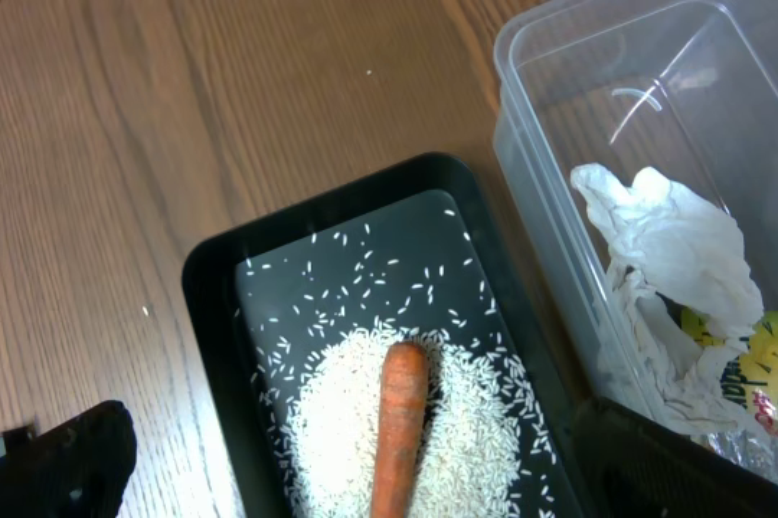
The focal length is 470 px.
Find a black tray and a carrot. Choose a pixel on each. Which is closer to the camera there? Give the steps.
Black tray: at (398, 200), depth ≈ 31.0 cm
Carrot: at (405, 376), depth ≈ 26.6 cm
Comparison: 26.6 < 31.0
Closer to the camera: carrot
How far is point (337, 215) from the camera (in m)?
0.306
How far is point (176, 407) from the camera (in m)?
0.318
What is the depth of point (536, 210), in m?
0.256
